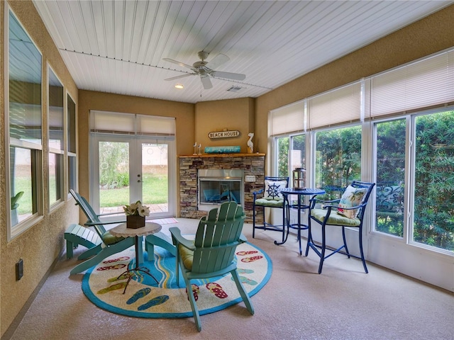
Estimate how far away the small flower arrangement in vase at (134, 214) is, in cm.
249.0
